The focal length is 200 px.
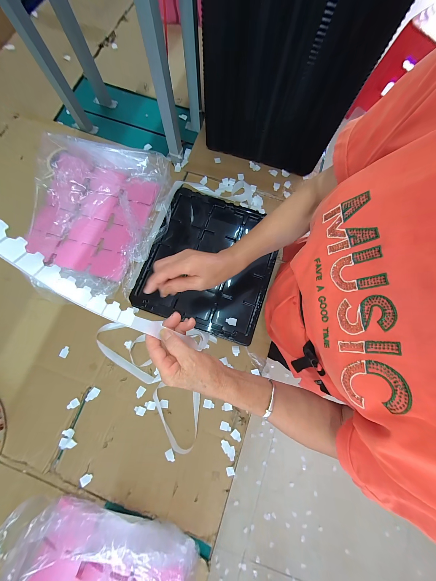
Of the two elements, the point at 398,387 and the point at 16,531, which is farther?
the point at 16,531

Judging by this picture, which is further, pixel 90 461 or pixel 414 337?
pixel 90 461

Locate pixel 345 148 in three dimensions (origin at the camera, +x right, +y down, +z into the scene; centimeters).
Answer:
(15.9, -17.8, 25.5)

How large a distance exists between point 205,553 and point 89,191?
3.132 feet

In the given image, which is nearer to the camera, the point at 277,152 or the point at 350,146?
the point at 350,146

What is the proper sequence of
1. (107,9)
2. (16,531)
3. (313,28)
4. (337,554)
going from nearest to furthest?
(313,28) → (16,531) → (107,9) → (337,554)

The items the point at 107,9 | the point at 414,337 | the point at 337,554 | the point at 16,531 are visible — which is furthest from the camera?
the point at 337,554

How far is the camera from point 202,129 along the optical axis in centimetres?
67.0

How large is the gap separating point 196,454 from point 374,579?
1.67 m

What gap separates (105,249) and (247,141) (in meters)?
0.53

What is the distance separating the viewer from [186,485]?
18.41 inches

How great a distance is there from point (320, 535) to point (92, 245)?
5.901ft

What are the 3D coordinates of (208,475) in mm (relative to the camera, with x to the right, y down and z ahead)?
(-22, 428, 474)

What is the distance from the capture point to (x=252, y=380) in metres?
0.31

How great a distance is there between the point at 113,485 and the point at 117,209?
0.71 metres

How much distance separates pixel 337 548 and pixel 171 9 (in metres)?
2.59

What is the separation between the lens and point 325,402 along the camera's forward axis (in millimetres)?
317

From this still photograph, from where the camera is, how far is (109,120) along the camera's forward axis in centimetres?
68.5

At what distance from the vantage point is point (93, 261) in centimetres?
56.5

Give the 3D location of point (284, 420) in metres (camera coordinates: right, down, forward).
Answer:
(0.095, 0.185, 0.292)

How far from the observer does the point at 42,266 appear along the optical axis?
9.05 inches

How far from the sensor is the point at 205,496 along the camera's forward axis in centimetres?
46.4

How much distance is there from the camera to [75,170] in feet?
1.92
